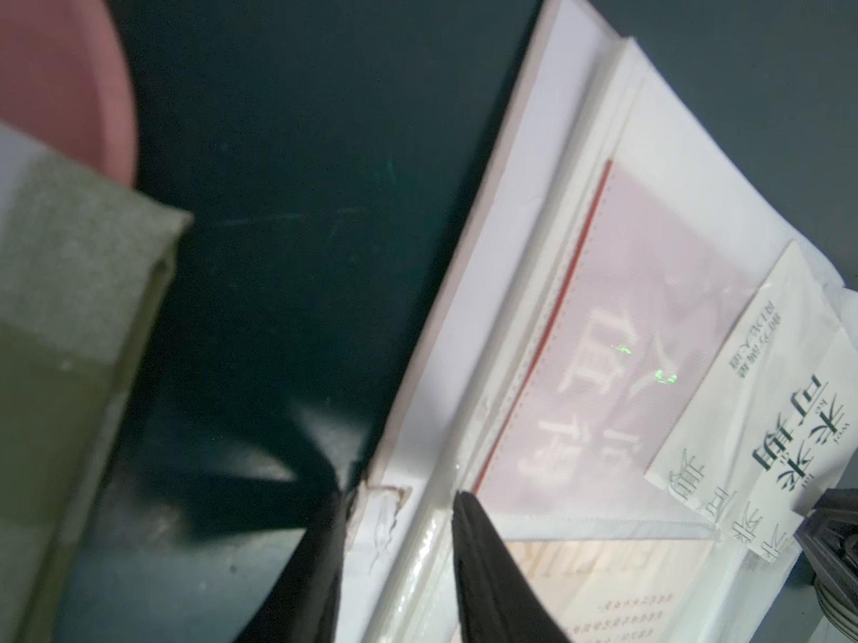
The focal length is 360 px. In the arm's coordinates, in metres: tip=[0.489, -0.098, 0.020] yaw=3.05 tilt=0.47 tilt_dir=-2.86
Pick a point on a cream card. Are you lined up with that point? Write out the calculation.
Cream card: at (615, 583)
Spot straight below the gripper: (400, 513)
Error right in the image ≈ 0.096 m
Error up in the image ≈ -0.070 m
Image right, in the arm's axes = (cos(yaw), sin(yaw)) = (cos(3.05), sin(3.05)) = (-0.996, 0.091)
Image up, in the arm's axes = (-sin(yaw), cos(yaw)) = (-0.091, -0.996)
Move = error right × image right + error up × image up = 0.096 × (-0.996, 0.091) + (-0.070) × (-0.091, -0.996) = (-0.089, 0.078) m
Goal = tip + move = (0.489, -0.098) + (-0.089, 0.078) = (0.400, -0.020) m
Distance to move = √((-0.089)² + 0.078²) = 0.118 m
Lined up (within 0.02 m)? 0.118 ≥ 0.02, so no
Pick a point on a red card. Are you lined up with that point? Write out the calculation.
Red card: at (644, 333)
Spot straight below the gripper: (400, 513)
Error right in the image ≈ 0.085 m
Error up in the image ≈ 0.036 m
Image right, in the arm's axes = (cos(yaw), sin(yaw)) = (cos(3.05), sin(3.05)) = (-0.996, 0.091)
Image up, in the arm's axes = (-sin(yaw), cos(yaw)) = (-0.091, -0.996)
Move = error right × image right + error up × image up = 0.085 × (-0.996, 0.091) + 0.036 × (-0.091, -0.996) = (-0.088, -0.028) m
Goal = tip + move = (0.489, -0.098) + (-0.088, -0.028) = (0.401, -0.126) m
Distance to move = √((-0.088)² + (-0.028)²) = 0.092 m
Lined up (within 0.02 m)? 0.092 ≥ 0.02, so no
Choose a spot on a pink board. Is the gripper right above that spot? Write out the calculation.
Pink board: at (29, 83)
Spot straight below the gripper: (400, 513)
Error right in the image ≈ -0.054 m
Error up in the image ≈ 0.090 m
Image right, in the arm's axes = (cos(yaw), sin(yaw)) = (cos(3.05), sin(3.05)) = (-0.996, 0.091)
Image up, in the arm's axes = (-sin(yaw), cos(yaw)) = (-0.091, -0.996)
Move = error right × image right + error up × image up = -0.054 × (-0.996, 0.091) + 0.090 × (-0.091, -0.996) = (0.046, -0.095) m
Goal = tip + move = (0.489, -0.098) + (0.046, -0.095) = (0.535, -0.193) m
Distance to move = √(0.046² + (-0.095)²) = 0.106 m
Lined up (within 0.02 m)? 0.106 ≥ 0.02, so no
